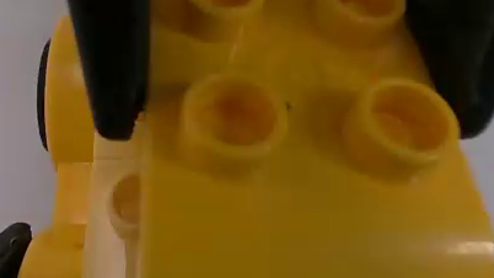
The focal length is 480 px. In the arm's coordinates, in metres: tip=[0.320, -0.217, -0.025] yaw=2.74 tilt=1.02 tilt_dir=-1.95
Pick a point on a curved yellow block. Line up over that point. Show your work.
Curved yellow block: pixel (306, 233)
Going straight down, the gripper lands at: (184, 252)
Error right in the image ≈ 0.014 m
Error up in the image ≈ -0.010 m, after correcting for the viewing angle (in raw pixels, the point is above the landing spot)
Image right, in the arm's axes = (cos(yaw), sin(yaw)) = (cos(2.74), sin(2.74)) = (-0.920, 0.391)
Image up, in the arm's axes = (-sin(yaw), cos(yaw)) = (-0.391, -0.920)
Move = error right * image right + error up * image up = 0.014 * (-0.920, 0.391) + (-0.010) * (-0.391, -0.920) = (-0.009, 0.015) m
Goal = tip + move = (0.320, -0.217) + (-0.009, 0.015) = (0.311, -0.202) m
Distance to move = sqrt((-0.009)^2 + 0.015^2) = 0.017 m
Lined up before the move (within 0.02 m)? 0.017 < 0.02, so yes
